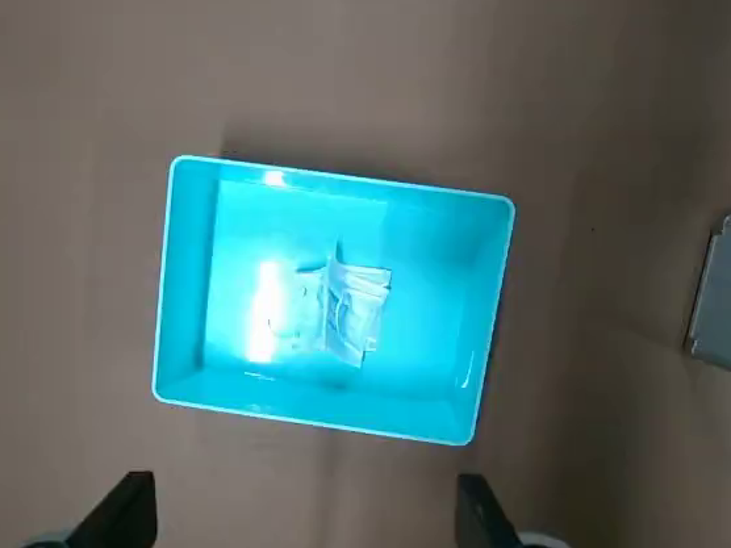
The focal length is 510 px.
The used mask at (350, 309) closer than 20 centimetres to the fingertips? (Y/N)

N

Is the blue box at (331, 387) inside 60 centimetres of the manipulator's finger tips? (Y/N)

Y

